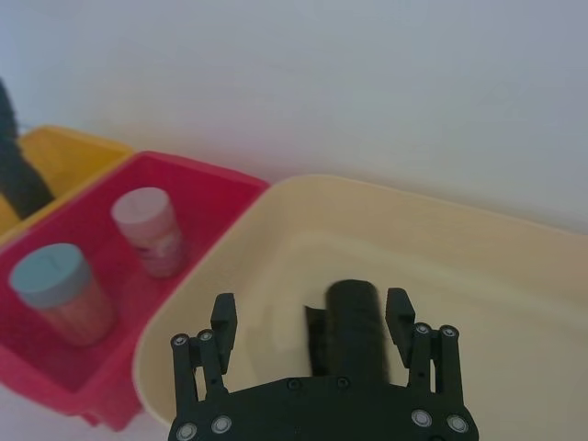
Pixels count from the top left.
Query: Is it the spot at x=191, y=101 or the spot at x=566, y=317 that's farther from the camera?
Result: The spot at x=191, y=101, it's more distant.
Query: What is the distance between the spot at x=380, y=86 and the spot at x=128, y=277, measured point to point? In millimetres, please.
Result: Close to 301mm.
Query: Work out how far the spot at x=424, y=237 is from the camera's viewpoint. In millimetres, please.
Result: The spot at x=424, y=237 sits about 326mm away.
Query: Which is more close to camera, the spot at x=128, y=277 or the spot at x=380, y=86?
Result: Going with the spot at x=380, y=86.
